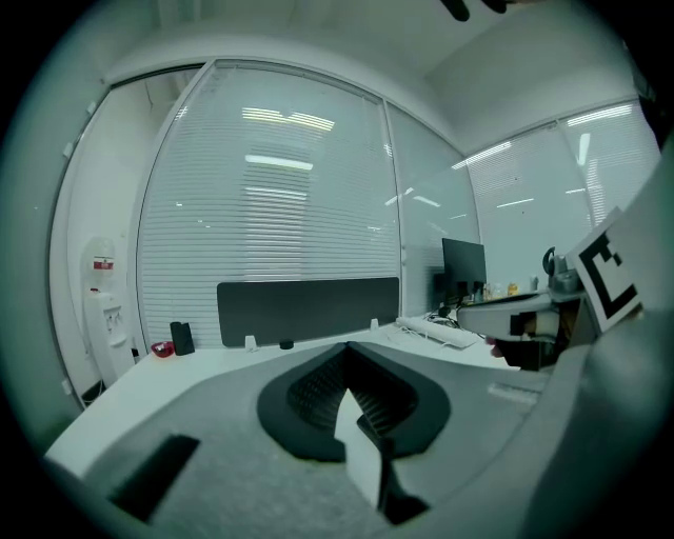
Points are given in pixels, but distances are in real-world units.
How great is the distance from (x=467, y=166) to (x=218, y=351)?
2.564m

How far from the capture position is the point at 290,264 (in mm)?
601

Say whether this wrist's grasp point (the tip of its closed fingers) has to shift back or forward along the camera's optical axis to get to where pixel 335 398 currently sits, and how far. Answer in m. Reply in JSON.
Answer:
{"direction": "back", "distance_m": 0.020}

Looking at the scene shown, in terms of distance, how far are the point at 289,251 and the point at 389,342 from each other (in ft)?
1.759

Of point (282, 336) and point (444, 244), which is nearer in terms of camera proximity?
point (282, 336)

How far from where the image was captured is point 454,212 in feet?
3.755

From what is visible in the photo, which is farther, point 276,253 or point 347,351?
point 276,253

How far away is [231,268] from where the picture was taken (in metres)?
0.511

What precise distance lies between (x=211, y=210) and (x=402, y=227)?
0.918 m

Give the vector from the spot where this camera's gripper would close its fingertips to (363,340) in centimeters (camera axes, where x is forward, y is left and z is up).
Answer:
(50.2, -8.6, -25.5)

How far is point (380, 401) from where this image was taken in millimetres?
70

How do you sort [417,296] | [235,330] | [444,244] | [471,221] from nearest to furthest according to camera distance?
[235,330] < [444,244] < [417,296] < [471,221]

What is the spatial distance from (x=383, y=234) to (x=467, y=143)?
1.845 meters

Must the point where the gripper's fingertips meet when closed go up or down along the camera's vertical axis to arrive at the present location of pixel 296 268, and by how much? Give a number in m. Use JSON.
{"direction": "up", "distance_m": 0.039}

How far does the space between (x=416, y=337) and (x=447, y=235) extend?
86.5 cm

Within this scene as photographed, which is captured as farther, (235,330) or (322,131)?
(322,131)

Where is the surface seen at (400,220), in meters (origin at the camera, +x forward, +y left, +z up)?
(0.853, -0.339, 0.255)

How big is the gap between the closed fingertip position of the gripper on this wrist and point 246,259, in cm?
55.9

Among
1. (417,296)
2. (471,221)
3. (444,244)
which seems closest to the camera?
(444,244)

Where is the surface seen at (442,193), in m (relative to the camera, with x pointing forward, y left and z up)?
(1.082, -0.815, 0.579)

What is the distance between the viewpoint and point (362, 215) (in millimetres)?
748

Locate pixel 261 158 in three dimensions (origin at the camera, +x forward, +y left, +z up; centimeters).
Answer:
(55.4, 33.3, 45.1)

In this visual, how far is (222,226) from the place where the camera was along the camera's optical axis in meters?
0.500

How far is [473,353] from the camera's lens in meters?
0.404

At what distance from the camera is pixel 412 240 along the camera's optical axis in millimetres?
892

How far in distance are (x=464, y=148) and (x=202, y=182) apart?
2403 millimetres

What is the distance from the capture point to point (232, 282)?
0.489 m
